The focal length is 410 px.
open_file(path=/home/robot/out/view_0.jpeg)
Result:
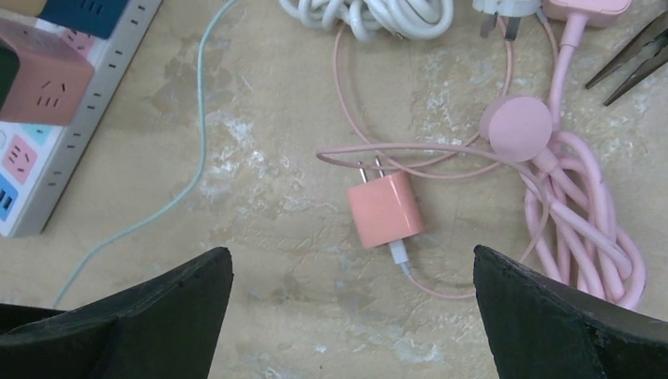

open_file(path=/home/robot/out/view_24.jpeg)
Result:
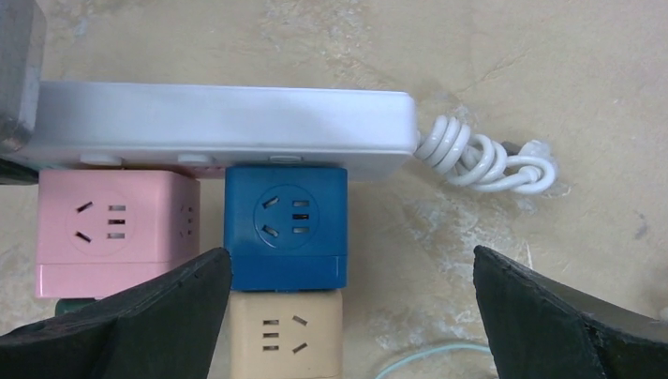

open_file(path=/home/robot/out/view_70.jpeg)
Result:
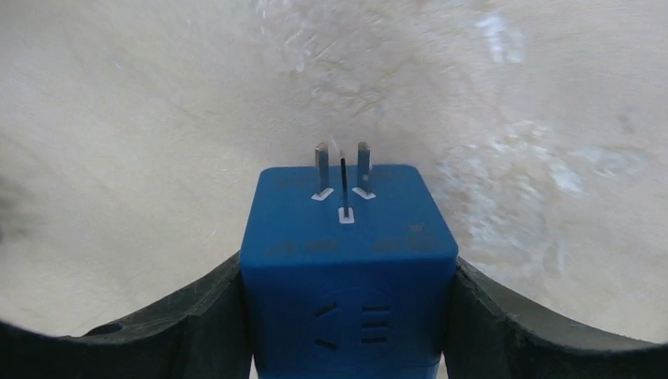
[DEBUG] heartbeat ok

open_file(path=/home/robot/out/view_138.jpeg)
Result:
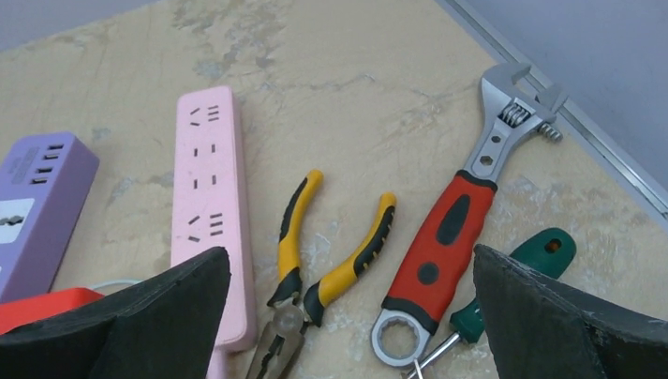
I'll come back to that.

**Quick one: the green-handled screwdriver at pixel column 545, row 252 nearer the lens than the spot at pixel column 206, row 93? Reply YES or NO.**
YES.

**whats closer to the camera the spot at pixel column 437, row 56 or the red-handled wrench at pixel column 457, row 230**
The red-handled wrench at pixel column 457, row 230.

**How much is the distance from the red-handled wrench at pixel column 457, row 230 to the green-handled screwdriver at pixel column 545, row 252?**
5.1 centimetres.

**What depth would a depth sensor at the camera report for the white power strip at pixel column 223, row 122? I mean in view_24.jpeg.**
17.4 centimetres.

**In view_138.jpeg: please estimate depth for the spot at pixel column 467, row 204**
25.6 centimetres.

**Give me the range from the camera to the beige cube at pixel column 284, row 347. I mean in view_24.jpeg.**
20.0 centimetres.

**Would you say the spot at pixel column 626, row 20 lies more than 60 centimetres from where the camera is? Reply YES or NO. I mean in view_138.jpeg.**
NO.

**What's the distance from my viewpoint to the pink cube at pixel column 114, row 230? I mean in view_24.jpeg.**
19.0 centimetres.

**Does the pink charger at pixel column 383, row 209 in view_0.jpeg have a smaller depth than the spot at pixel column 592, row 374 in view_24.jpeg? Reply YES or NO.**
NO.

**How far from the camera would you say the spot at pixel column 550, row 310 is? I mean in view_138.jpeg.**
8.9 centimetres.

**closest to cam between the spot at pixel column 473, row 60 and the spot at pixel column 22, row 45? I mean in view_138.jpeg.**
The spot at pixel column 473, row 60.

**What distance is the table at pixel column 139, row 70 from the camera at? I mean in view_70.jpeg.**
18.7 centimetres.

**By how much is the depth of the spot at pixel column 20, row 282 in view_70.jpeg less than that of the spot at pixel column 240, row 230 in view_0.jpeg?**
9.7 centimetres.

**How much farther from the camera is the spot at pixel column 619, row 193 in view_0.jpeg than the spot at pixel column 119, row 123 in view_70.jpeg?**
4.2 centimetres.

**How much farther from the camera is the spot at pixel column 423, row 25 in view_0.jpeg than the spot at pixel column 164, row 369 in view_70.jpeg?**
17.4 centimetres.

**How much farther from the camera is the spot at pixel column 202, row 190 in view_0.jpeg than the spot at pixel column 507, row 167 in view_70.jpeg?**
16.4 centimetres.

